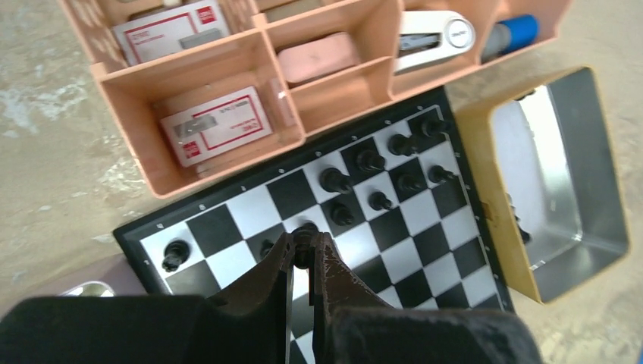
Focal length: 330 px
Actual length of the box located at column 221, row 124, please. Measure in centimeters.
6.8 centimetres.
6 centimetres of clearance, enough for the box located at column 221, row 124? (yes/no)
Yes.
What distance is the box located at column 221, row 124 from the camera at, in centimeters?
23.1 centimetres.
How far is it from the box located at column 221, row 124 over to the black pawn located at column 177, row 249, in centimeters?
9.3 centimetres.
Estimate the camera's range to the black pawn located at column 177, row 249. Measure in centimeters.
22.8 centimetres.
